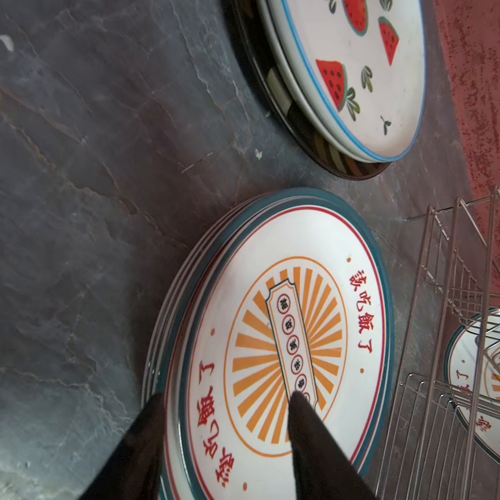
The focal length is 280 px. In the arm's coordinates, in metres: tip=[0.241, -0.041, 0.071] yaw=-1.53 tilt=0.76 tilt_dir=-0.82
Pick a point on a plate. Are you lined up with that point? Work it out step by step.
Plate: at (353, 44)
Where the gripper would land if lowered straight down: (182, 378)
Error right in the picture ≈ 0.138 m
Error up in the picture ≈ 0.188 m
Picture right, in the arm's axes = (cos(yaw), sin(yaw)) = (cos(-1.53), sin(-1.53)) = (0.041, -0.999)
Picture up, in the arm's axes = (-sin(yaw), cos(yaw)) = (0.999, 0.041)
Move = error right × picture right + error up × picture up = 0.138 × (0.041, -0.999) + 0.188 × (0.999, 0.041) = (0.193, -0.130) m
New position = tip + move = (0.241, -0.041) + (0.193, -0.130) = (0.434, -0.171) m
Length of the move = √(0.193² + (-0.130)²) = 0.233 m
Lined up (within 0.02 m)? 0.233 ≥ 0.02, so no
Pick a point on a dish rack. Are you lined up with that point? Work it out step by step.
Dish rack: at (414, 443)
Where the gripper would land if lowered straight down: (182, 378)
Error right in the picture ≈ 0.325 m
Error up in the picture ≈ -0.167 m
Picture right, in the arm's axes = (cos(yaw), sin(yaw)) = (cos(-1.53), sin(-1.53)) = (0.041, -0.999)
Picture up, in the arm's axes = (-sin(yaw), cos(yaw)) = (0.999, 0.041)
Move = error right × picture right + error up × picture up = 0.325 × (0.041, -0.999) + (-0.167) × (0.999, 0.041) = (-0.154, -0.332) m
New position = tip + move = (0.241, -0.041) + (-0.154, -0.332) = (0.087, -0.373) m
Length of the move = √((-0.154)² + (-0.332)²) = 0.366 m
Lined up (within 0.02 m)? 0.366 ≥ 0.02, so no
